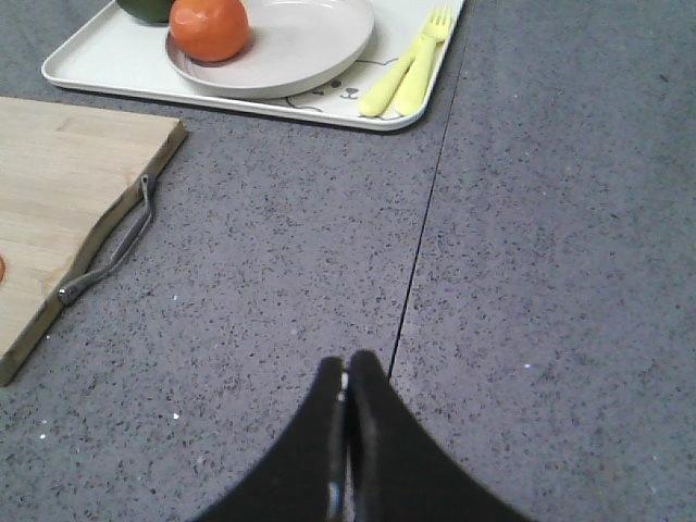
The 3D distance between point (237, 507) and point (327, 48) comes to five hundred twelve millimetres.
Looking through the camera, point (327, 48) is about five hundred twenty-four millimetres away.
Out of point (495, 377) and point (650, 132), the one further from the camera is point (650, 132).
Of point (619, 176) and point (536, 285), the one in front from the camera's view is point (536, 285).
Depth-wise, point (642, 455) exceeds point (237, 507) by two hundred three millimetres.
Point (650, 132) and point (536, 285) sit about one hundred eighty-one millimetres from each other.
